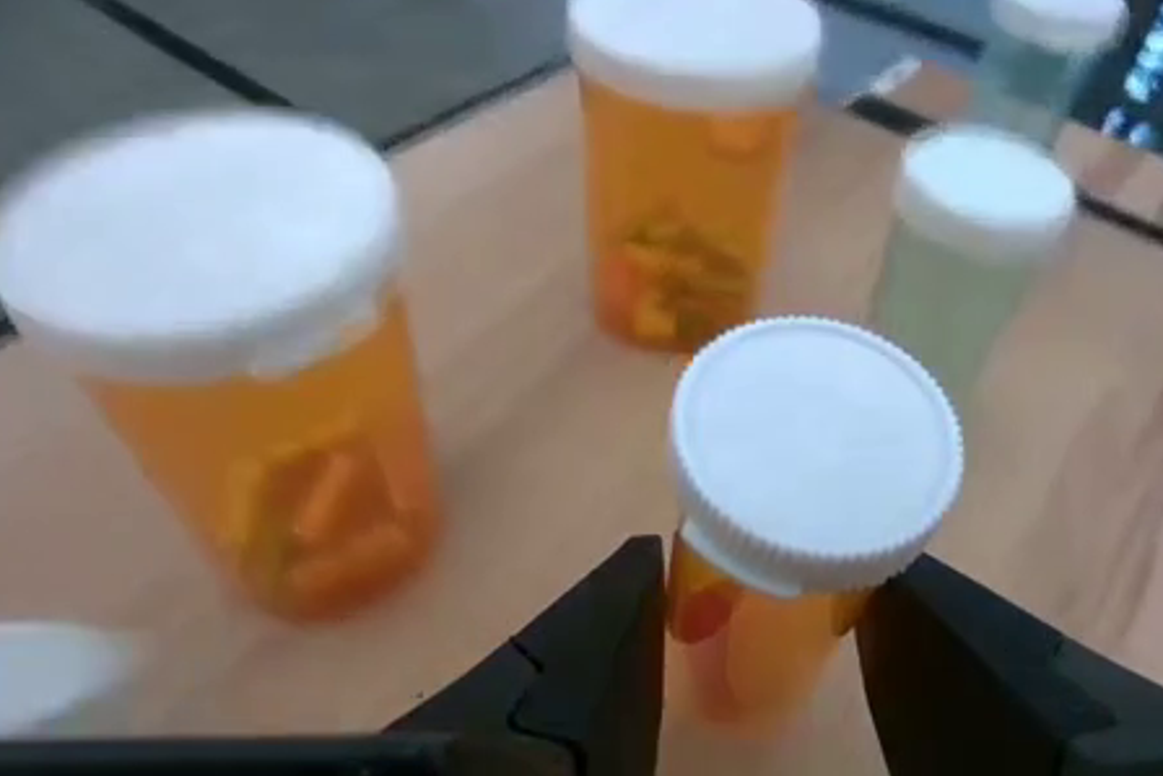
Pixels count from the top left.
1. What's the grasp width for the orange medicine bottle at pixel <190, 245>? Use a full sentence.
To fit around the orange medicine bottle at pixel <190, 245>, the fingers should spread 4.3 cm.
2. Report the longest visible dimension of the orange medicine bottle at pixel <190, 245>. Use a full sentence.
Judging from the image, the orange medicine bottle at pixel <190, 245> is about 7.1 cm long.
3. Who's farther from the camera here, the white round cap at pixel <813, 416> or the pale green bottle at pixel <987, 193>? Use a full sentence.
In this photo, of the white round cap at pixel <813, 416> and the pale green bottle at pixel <987, 193>, the more distant one is the pale green bottle.
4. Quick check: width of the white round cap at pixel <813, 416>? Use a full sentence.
The estimated width of the white round cap at pixel <813, 416> is 2.7 cm.
